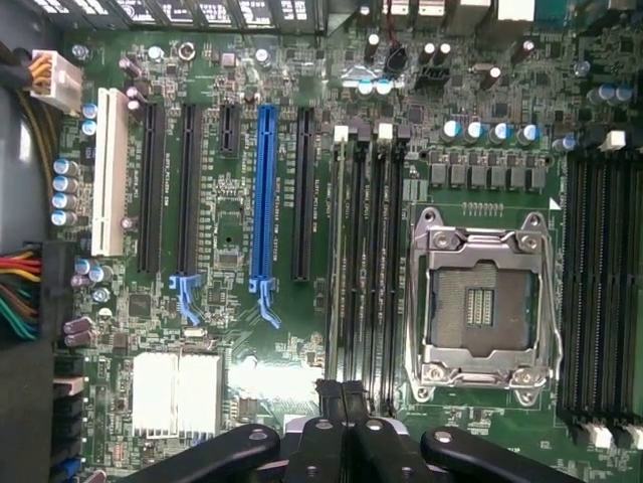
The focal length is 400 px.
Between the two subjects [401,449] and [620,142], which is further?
[620,142]

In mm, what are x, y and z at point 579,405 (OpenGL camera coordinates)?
(137, -84, -207)

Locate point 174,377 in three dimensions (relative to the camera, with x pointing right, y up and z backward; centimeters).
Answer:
(-7.7, -6.9, -20.6)

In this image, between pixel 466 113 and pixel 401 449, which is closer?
pixel 401 449

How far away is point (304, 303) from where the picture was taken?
0.212 metres

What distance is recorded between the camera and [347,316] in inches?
8.31

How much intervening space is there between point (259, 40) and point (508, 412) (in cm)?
24.1

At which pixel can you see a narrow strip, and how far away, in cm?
(337, 262), 20.5 cm

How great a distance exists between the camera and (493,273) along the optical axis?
8.17 inches

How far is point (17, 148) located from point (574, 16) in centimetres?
29.6

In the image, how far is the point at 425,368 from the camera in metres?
0.207

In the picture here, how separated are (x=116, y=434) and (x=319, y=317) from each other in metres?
0.130

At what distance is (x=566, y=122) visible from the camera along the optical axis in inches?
8.24

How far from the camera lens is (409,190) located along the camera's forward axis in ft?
0.694

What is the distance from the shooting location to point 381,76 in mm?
213

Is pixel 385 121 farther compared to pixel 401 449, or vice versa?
pixel 385 121

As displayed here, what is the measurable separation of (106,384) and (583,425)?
252 millimetres

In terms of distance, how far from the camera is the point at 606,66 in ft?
0.690
